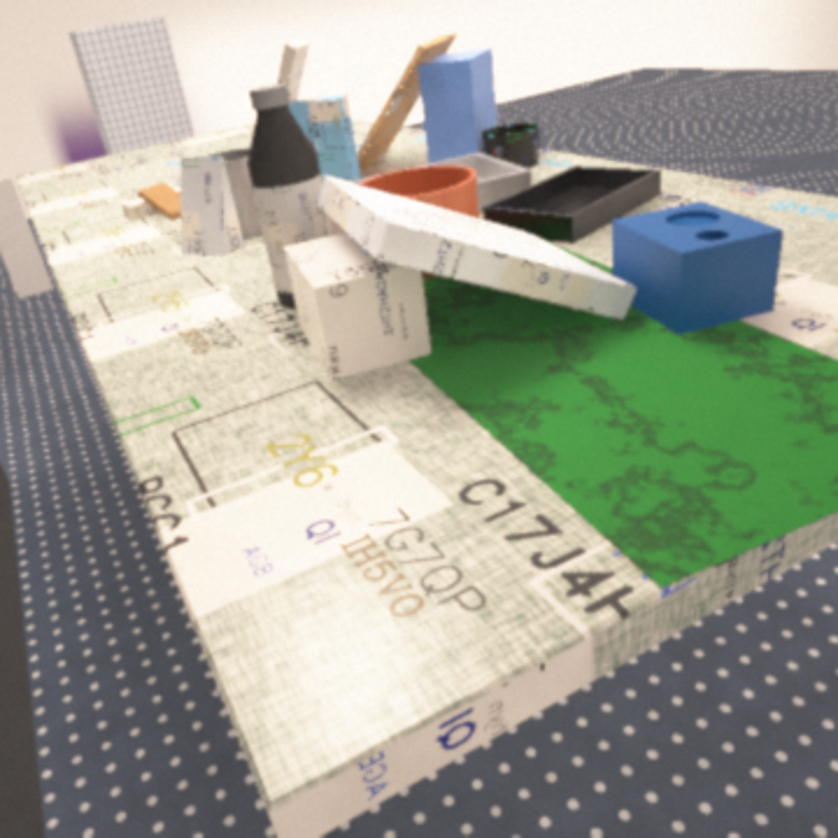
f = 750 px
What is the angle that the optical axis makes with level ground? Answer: 30 degrees
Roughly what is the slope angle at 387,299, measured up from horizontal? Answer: 90 degrees
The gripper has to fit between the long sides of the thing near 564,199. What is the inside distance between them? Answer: 9.1 cm
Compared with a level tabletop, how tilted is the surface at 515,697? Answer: 90 degrees
